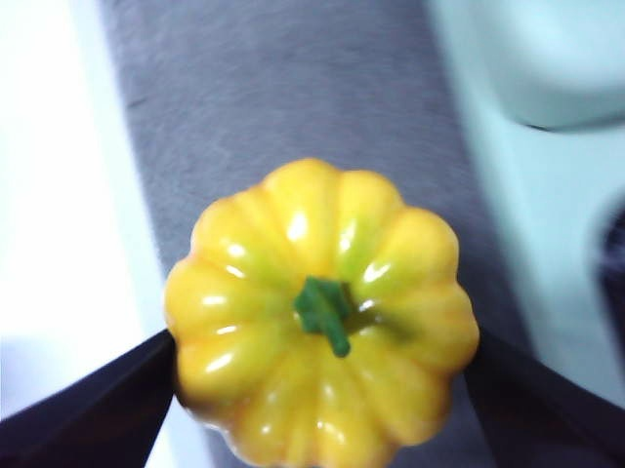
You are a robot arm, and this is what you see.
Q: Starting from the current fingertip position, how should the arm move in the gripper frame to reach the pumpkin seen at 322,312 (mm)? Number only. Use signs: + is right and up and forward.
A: [-1, 28, -33]
